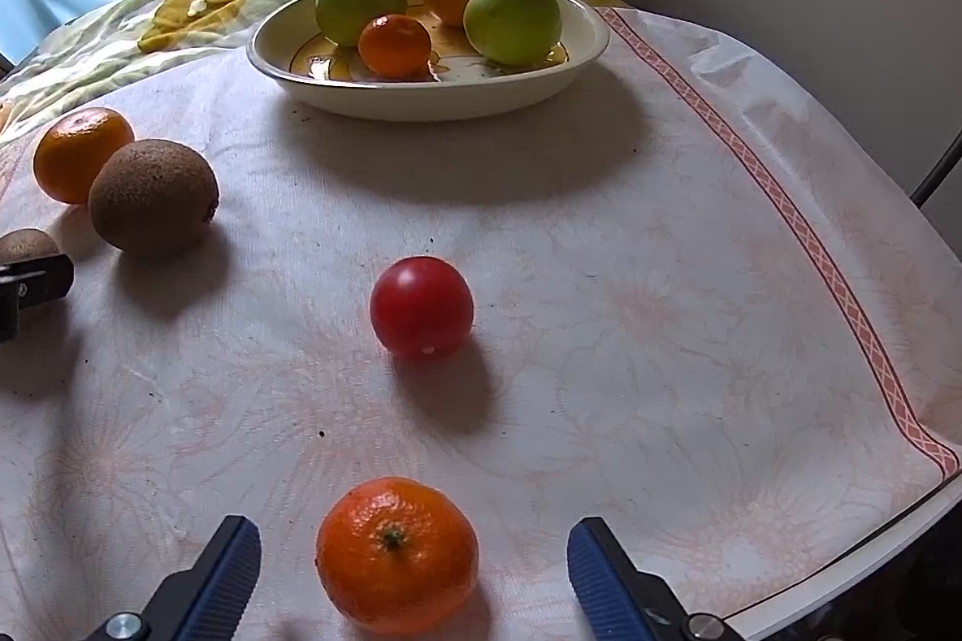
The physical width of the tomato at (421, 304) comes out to 3 cm.
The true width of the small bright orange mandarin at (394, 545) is 4 cm.
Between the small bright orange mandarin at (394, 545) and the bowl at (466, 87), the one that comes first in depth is the small bright orange mandarin.
